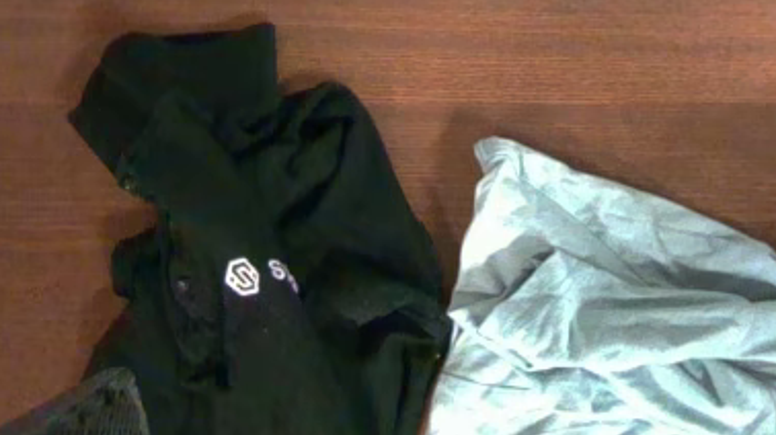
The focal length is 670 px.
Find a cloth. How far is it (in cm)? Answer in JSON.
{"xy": [276, 337], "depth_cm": 37.4}
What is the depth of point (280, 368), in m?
0.374
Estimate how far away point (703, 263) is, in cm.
40.9
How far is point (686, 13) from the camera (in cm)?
45.9
